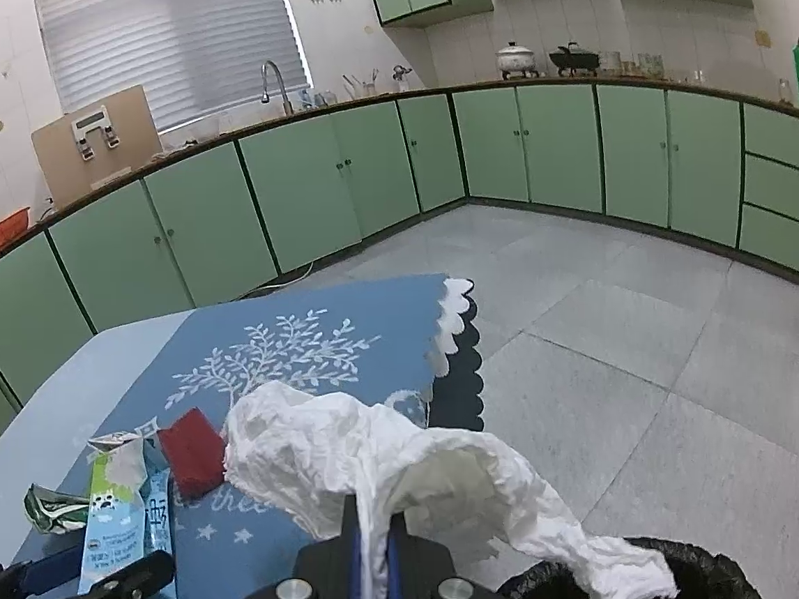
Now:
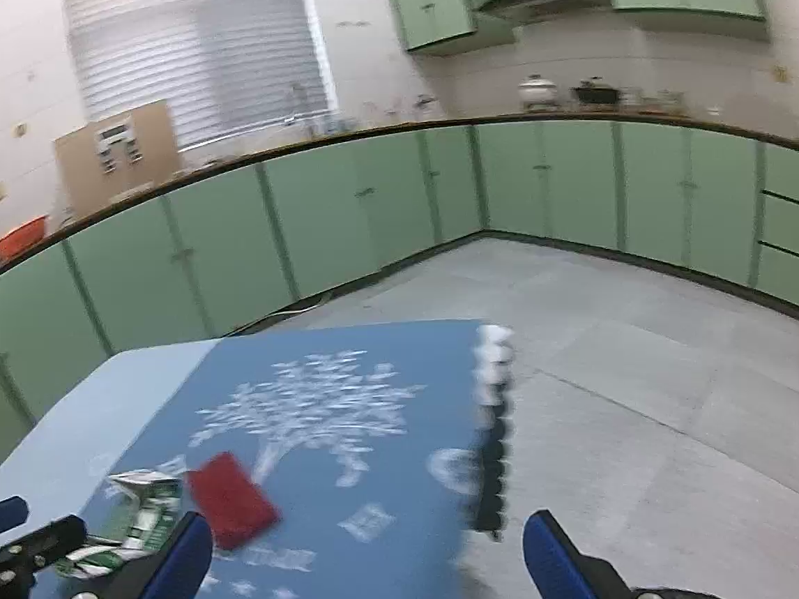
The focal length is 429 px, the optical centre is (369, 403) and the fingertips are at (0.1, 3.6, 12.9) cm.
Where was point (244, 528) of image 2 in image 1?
[209, 476]
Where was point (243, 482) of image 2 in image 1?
[209, 435]
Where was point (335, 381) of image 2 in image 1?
[298, 339]
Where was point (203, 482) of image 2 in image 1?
[173, 438]
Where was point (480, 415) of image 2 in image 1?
[444, 363]
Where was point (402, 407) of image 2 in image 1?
[357, 357]
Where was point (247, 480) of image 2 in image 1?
[213, 433]
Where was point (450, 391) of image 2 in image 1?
[406, 339]
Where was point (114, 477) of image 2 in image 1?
[93, 441]
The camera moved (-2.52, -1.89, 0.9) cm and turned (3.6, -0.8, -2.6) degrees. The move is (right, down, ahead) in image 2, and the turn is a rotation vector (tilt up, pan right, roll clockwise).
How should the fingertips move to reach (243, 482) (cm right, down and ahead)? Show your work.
Same point in image 1: (209, 435)
Lens distortion: too large to triangulate
Depth by eye ~ 28.3 cm
Right of the camera ~ -8.7 cm
Down from the camera ~ 5.4 cm
Offset = (right, down, depth) - fingertips = (-8.7, 5.4, 28.3) - (0.1, 3.6, 12.9) = (-8.8, 1.8, 15.4) cm
If I closed now, would that point be between the fingertips? no
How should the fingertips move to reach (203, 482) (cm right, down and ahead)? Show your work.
Same point in image 1: (173, 438)
Lens distortion: too large to triangulate
Depth by eye ~ 29.1 cm
Right of the camera ~ -12.0 cm
Down from the camera ~ 5.7 cm
Offset = (right, down, depth) - fingertips = (-12.0, 5.7, 29.1) - (0.1, 3.6, 12.9) = (-12.1, 2.1, 16.2) cm
If I closed now, would that point be between the fingertips? no
